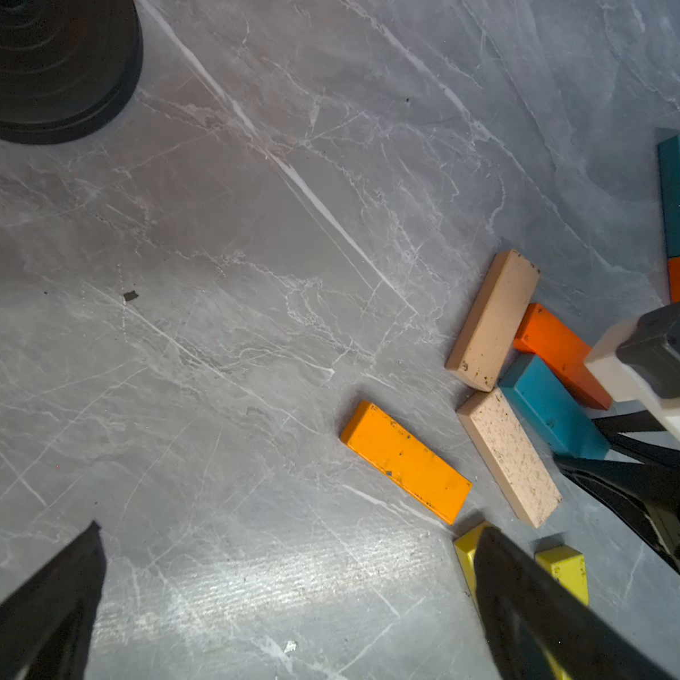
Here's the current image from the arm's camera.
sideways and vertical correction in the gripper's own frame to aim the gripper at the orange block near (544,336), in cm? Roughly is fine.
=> 17 centimeters to the right and 3 centimeters down
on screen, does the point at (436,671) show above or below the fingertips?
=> below
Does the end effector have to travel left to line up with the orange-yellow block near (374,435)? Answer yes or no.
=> no
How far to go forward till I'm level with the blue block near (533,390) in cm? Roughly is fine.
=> 15 centimeters
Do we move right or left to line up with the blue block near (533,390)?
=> right
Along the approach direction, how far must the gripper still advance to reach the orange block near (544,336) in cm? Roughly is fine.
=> 17 centimeters
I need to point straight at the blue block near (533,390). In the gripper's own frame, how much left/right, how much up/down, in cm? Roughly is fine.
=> 16 centimeters to the right and 6 centimeters down
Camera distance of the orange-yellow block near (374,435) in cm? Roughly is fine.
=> 22 centimeters
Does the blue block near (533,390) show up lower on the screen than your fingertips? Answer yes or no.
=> no
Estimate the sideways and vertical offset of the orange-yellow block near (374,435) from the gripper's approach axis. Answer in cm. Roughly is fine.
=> 5 centimeters to the right and 6 centimeters down
